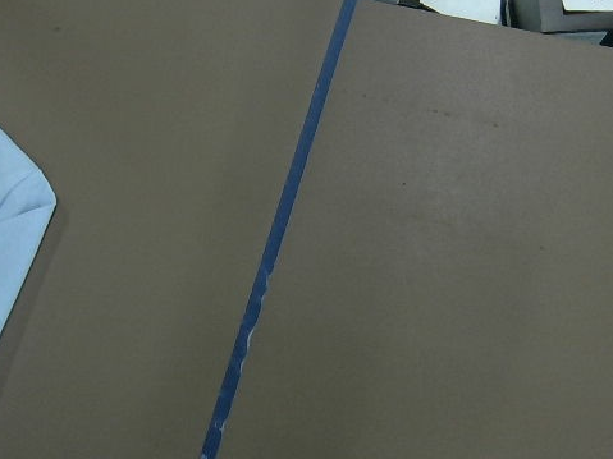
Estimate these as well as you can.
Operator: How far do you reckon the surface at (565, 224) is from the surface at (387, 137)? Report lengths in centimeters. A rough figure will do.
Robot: 13 centimeters.
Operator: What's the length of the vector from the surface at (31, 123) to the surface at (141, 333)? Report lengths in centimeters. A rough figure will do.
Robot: 18 centimeters.
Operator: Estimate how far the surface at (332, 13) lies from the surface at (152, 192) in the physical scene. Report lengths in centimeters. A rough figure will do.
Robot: 19 centimeters.
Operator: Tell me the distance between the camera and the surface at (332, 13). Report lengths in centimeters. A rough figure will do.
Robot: 45 centimeters.
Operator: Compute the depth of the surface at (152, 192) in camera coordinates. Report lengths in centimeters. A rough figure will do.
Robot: 42 centimeters.
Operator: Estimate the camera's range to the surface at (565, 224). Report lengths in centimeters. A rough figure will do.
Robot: 40 centimeters.
